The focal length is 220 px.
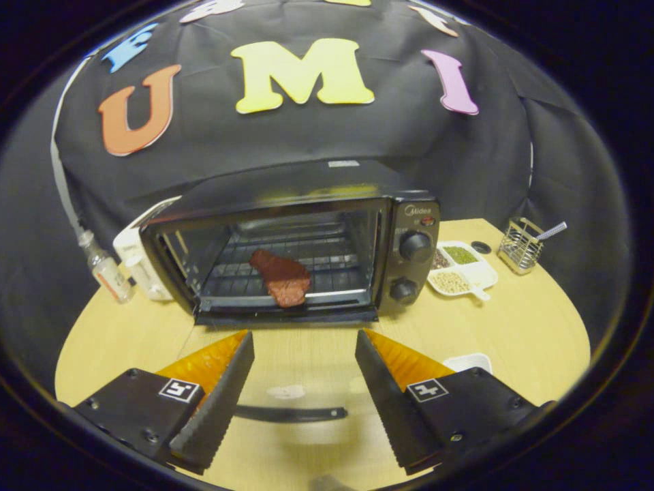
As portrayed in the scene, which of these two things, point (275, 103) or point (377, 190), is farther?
point (275, 103)

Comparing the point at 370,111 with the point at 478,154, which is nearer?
the point at 370,111

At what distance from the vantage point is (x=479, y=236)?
45.8cm

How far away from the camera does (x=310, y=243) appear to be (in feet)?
1.328

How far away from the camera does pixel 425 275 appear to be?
254 mm

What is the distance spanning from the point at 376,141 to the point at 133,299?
747 millimetres

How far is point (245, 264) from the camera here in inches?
13.81

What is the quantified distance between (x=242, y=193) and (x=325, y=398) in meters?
0.294

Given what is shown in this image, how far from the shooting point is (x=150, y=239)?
0.653ft

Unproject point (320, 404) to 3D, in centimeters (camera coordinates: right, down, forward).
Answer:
(-0.2, 20.0, 17.8)

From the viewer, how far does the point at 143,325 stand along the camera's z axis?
0.267 m

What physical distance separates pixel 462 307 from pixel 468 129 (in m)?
0.627

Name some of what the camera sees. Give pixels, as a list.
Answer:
- counter (520, 327)

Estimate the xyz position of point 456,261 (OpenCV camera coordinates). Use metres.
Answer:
(0.255, 0.034, 0.374)

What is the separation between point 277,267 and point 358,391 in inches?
8.34

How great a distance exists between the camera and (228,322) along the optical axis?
0.264m

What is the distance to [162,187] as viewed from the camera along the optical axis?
47.3 cm
